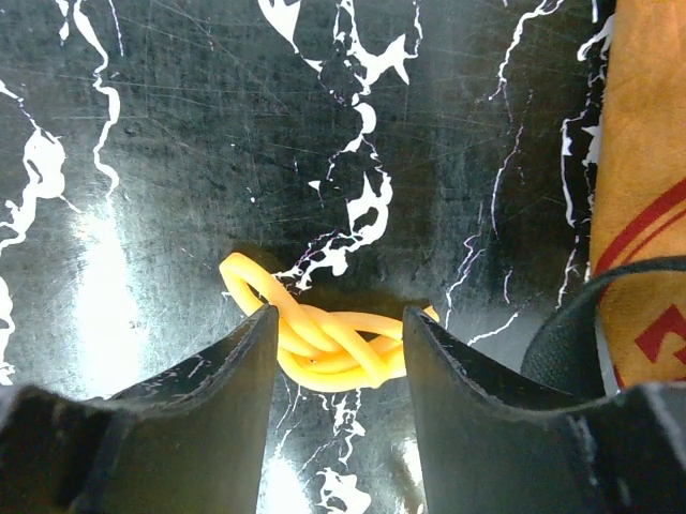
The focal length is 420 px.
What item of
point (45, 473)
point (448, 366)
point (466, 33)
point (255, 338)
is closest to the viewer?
point (45, 473)

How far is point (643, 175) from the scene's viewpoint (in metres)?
0.13

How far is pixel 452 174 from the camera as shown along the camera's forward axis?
154 mm

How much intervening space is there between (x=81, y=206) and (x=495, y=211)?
0.482ft

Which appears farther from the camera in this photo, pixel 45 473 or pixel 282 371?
pixel 282 371

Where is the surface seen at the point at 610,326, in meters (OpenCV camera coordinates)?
(0.091, 0.022, 0.144)

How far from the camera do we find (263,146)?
0.455 feet

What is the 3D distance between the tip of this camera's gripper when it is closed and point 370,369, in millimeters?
25

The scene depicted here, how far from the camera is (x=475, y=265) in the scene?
17.1cm

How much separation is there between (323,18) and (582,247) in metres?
0.14

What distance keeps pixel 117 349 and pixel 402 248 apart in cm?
11.5

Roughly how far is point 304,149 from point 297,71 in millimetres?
24

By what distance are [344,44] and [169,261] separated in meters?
0.09

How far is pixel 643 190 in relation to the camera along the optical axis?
132 millimetres

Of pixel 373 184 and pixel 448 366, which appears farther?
pixel 373 184

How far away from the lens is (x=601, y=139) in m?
0.15

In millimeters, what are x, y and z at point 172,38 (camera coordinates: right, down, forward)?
(-52, -66, 122)

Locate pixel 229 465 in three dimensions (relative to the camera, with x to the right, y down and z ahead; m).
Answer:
(-0.024, 0.041, 0.084)

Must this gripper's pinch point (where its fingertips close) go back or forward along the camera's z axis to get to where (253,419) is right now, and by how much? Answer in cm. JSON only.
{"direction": "back", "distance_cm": 4.4}

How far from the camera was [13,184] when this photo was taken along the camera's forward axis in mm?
130

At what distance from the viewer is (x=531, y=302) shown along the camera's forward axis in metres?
0.18

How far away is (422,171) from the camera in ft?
0.50

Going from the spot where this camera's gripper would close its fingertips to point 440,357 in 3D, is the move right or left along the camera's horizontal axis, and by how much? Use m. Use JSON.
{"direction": "right", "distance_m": 0.023}

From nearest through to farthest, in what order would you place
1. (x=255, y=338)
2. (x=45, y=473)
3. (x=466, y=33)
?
(x=45, y=473), (x=255, y=338), (x=466, y=33)

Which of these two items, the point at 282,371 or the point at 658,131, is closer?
the point at 658,131

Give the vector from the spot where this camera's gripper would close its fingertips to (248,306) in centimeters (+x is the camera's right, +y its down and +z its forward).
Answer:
(-3.5, -0.3, 0.5)

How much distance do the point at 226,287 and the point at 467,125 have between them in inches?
4.13
